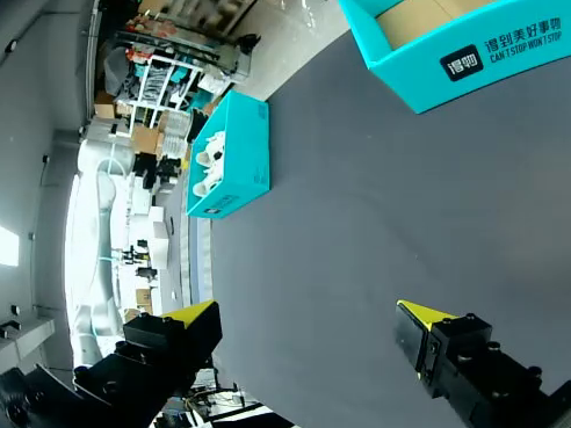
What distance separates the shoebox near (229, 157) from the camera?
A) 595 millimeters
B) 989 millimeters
A
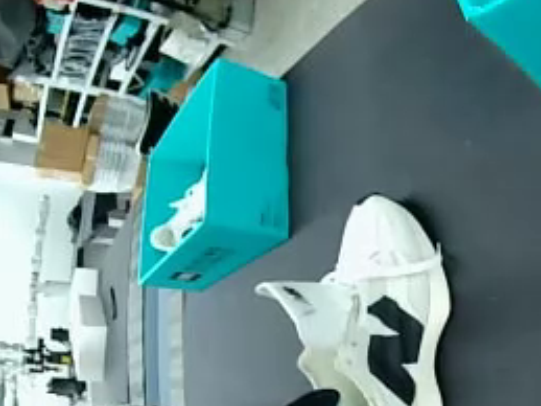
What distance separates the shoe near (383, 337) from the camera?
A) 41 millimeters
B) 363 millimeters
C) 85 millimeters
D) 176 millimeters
B
